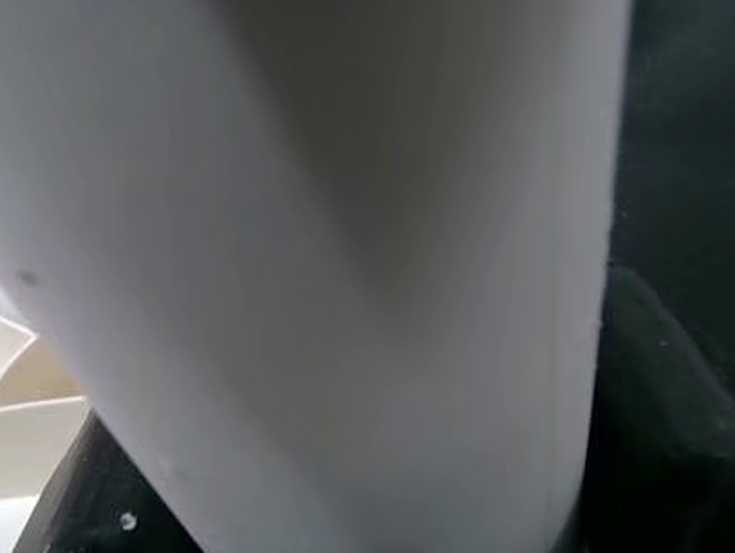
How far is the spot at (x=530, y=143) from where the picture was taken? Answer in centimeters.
The depth is 5.1 cm.
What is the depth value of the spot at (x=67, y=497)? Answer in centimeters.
6.1 cm or so.
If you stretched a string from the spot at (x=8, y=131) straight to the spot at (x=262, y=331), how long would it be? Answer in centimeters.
~2.2 cm
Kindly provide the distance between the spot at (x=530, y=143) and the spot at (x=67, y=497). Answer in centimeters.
Just about 4.7 cm.
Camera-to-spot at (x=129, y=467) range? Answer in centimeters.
Roughly 6.2 cm.
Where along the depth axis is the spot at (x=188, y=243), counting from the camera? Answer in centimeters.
Somewhere near 4.9 cm.
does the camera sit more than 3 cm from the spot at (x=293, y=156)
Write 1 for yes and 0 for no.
1
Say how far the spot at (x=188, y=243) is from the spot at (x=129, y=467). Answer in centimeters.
Straight line: 2.4 cm.
